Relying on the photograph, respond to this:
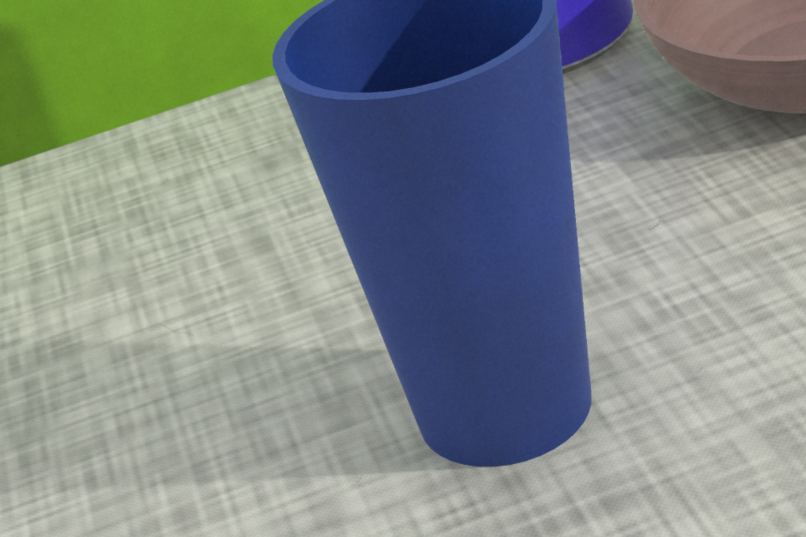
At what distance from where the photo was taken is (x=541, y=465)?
421 millimetres

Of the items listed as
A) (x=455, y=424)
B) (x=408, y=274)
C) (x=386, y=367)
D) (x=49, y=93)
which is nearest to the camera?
(x=408, y=274)

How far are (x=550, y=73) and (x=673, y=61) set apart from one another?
159 mm

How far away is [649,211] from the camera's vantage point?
19.92 inches

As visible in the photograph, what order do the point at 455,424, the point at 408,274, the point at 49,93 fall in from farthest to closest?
the point at 49,93, the point at 455,424, the point at 408,274

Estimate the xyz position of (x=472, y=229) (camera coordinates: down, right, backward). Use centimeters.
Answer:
(-0.9, 1.6, -37.8)

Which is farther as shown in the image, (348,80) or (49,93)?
(49,93)

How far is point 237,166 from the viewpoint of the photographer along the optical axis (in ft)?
1.926

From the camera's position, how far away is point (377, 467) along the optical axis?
0.435 meters

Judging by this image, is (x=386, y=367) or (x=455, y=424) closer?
(x=455, y=424)

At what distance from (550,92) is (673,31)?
0.640 ft

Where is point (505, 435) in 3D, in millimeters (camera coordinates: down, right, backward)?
(41, 25, -418)

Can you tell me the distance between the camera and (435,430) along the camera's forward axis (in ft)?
1.398

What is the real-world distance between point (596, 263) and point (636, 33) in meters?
0.143

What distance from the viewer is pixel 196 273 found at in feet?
1.751

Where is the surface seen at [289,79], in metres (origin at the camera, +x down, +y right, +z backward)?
(-0.042, -0.025, -0.374)

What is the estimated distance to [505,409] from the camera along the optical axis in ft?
1.353

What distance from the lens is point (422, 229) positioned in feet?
1.241

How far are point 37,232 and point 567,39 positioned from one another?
0.637 ft

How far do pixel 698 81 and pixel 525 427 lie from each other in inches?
6.07

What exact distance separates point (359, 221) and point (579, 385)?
3.07 inches

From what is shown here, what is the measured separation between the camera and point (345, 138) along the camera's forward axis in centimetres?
36.8
